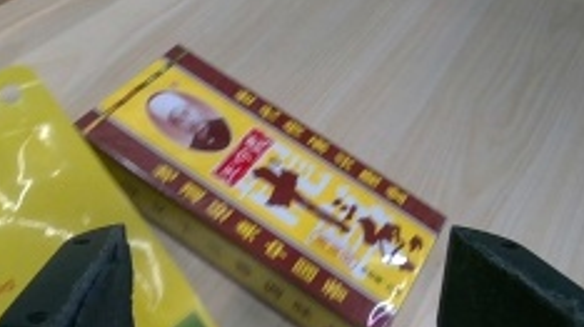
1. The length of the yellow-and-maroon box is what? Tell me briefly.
Around 11.8cm, longest side.
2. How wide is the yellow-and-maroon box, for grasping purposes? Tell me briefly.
Around 6.1cm across.
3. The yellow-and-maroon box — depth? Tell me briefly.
That's 17.6cm.
